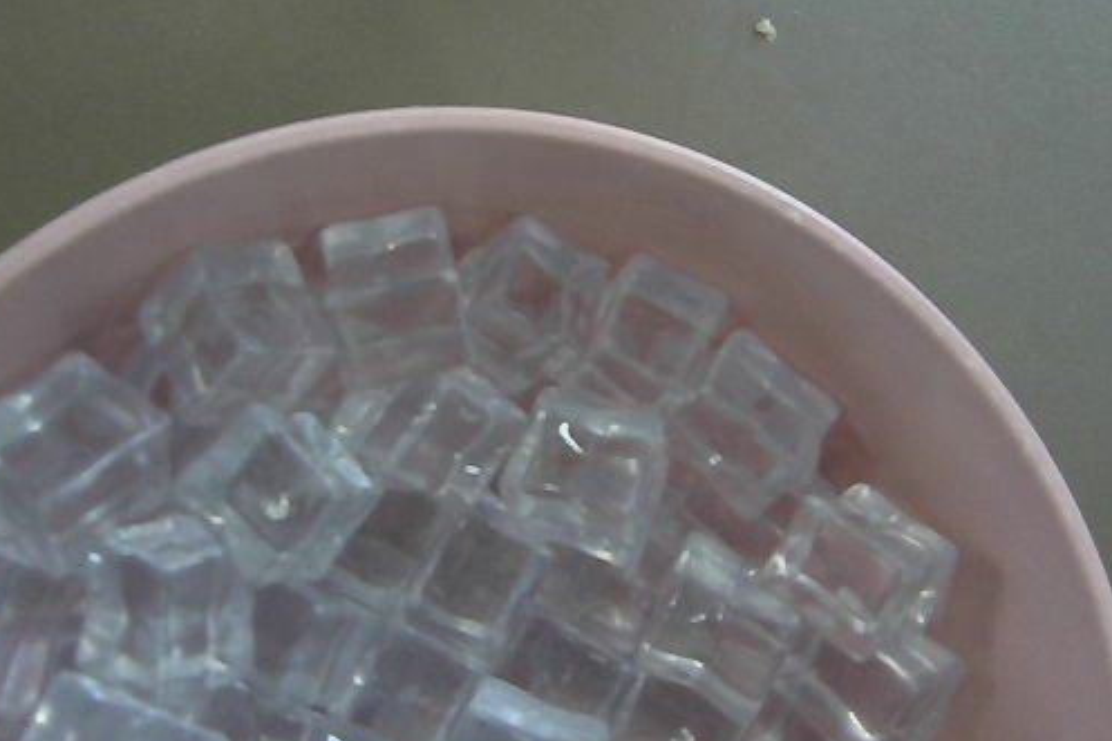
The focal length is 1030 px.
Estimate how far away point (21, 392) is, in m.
0.15
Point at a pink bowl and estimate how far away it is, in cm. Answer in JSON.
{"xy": [1048, 710], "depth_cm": 16.7}
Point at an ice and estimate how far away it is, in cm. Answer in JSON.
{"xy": [280, 491], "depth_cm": 16.8}
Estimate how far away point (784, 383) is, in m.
0.19
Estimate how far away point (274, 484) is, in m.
0.17
